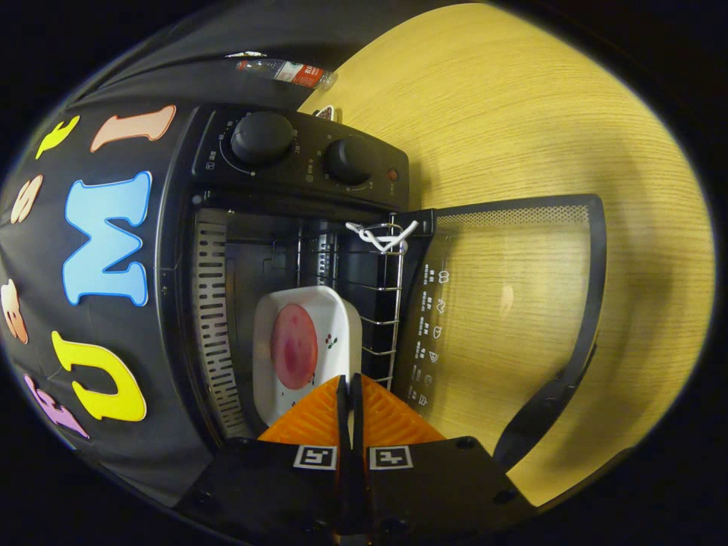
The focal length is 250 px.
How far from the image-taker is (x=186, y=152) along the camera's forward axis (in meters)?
0.093

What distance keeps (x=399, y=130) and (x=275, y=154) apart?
0.554 ft

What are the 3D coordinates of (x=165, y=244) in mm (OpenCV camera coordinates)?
(-101, -18, 97)

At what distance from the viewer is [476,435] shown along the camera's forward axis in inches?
5.80

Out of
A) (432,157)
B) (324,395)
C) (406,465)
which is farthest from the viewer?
(432,157)

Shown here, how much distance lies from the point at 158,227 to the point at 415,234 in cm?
16.0

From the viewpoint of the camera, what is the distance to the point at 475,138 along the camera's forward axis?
0.159 m

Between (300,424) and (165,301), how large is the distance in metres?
0.098

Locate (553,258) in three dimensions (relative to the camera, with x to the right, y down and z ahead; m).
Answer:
(0.120, -0.012, 0.123)

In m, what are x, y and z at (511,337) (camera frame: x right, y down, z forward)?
(0.101, 0.049, 0.143)

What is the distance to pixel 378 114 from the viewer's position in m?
0.247

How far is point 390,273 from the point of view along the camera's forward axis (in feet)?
0.604

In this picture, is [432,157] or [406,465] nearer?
[406,465]

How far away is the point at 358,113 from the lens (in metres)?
0.278

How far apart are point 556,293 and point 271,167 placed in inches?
7.54

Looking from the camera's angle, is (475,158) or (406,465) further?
(475,158)

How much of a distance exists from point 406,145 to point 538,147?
135 millimetres

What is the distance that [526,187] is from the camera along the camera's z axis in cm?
13.3

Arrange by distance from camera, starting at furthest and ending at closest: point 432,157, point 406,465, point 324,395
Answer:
point 432,157, point 324,395, point 406,465

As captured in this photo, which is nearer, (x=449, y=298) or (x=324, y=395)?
(x=324, y=395)

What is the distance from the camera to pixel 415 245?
0.586ft

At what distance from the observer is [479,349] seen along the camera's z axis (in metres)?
0.162

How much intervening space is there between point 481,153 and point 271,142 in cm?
15.1
